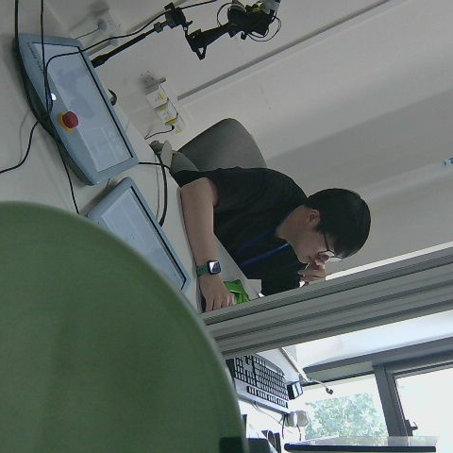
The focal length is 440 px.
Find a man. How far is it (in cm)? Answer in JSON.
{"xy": [281, 233], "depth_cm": 145.4}
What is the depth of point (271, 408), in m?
1.367
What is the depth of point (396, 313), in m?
0.440
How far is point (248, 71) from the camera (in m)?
2.308
